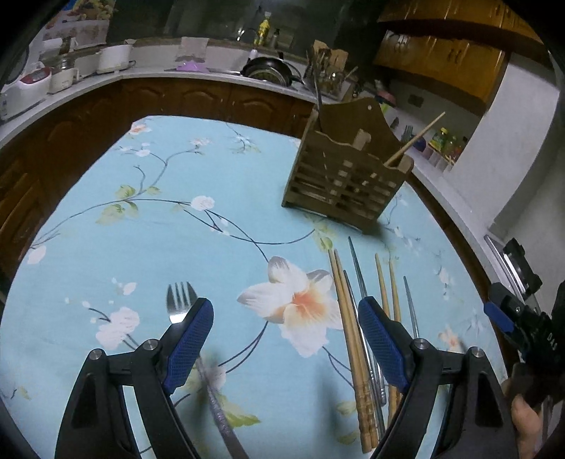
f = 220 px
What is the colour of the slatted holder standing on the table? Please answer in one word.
Brown
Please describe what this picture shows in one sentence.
The picture shows a kitchen table with a floral covering, on which a slatted holder, a fork and several slender utensils are placed, with black gripper fingers in the foreground.
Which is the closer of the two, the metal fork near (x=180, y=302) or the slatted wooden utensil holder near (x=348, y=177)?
metal fork
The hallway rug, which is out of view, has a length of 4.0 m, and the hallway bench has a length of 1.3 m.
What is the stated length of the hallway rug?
4.0 m
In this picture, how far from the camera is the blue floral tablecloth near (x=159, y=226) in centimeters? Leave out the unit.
25.9
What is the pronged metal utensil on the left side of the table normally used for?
It is normally used for picking up and eating food.
